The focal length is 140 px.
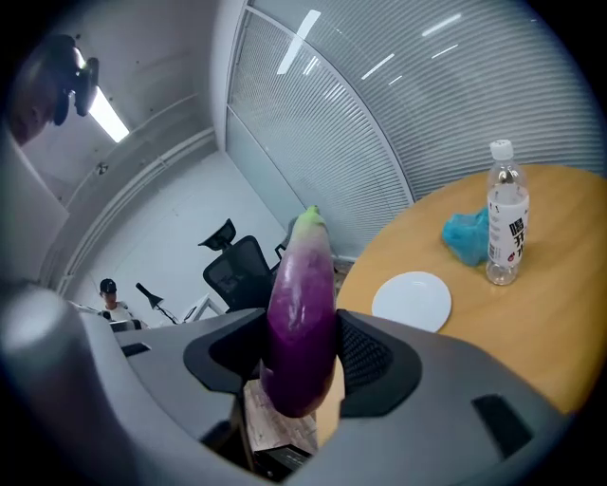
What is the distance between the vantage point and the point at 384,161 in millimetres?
692

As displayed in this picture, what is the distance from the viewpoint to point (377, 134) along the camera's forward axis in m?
0.601

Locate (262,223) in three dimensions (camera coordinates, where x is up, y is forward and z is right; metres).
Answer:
(0.327, 2.577, -0.749)

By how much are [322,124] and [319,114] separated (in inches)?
2.84

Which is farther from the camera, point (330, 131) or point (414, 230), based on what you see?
point (330, 131)

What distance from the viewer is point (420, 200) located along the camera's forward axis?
1.625 feet

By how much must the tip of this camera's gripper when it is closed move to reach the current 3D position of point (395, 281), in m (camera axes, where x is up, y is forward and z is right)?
(-0.042, 0.192, 0.225)

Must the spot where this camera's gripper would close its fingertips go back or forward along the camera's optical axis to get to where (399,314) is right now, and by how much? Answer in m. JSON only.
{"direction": "forward", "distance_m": 0.125}

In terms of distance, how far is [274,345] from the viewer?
0.073 meters

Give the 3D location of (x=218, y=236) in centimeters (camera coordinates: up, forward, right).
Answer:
(3.7, 110.9, -71.1)

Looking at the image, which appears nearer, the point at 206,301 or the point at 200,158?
the point at 206,301

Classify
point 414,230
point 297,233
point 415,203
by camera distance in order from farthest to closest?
point 415,203, point 414,230, point 297,233

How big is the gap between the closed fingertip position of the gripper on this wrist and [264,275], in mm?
1010

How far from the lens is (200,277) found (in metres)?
2.198

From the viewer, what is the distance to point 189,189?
211.4 cm

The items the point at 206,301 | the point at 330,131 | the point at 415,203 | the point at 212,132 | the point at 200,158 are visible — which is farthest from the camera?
the point at 200,158

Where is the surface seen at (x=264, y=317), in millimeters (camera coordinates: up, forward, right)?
(-49, 84, -25)

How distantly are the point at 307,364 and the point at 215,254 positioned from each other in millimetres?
2728

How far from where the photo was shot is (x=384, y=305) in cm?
26.9

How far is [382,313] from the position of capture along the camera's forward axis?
0.838ft

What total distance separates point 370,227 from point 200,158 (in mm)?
3081

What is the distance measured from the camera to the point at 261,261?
3.469 feet

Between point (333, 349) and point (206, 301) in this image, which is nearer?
point (333, 349)

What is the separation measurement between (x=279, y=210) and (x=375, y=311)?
2.195m

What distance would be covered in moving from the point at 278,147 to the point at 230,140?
116.3 cm

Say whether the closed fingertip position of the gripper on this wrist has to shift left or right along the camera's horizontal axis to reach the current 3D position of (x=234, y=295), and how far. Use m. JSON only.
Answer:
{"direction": "left", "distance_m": 0.536}

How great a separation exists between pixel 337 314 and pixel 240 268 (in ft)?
3.621
